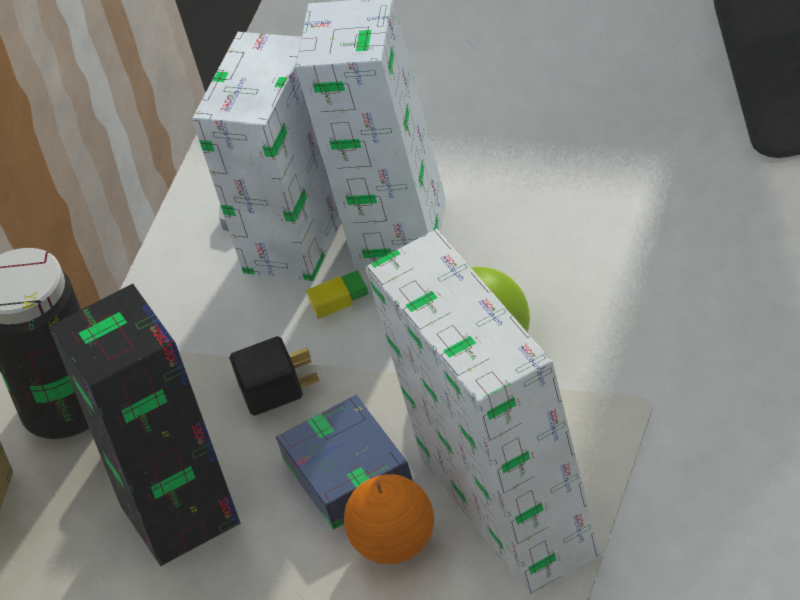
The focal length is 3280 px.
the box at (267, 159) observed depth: 2.50 meters.
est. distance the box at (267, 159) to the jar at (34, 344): 0.23 meters.
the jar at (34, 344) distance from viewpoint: 2.45 meters.
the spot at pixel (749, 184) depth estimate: 2.57 meters.
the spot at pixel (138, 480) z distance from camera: 2.35 meters.
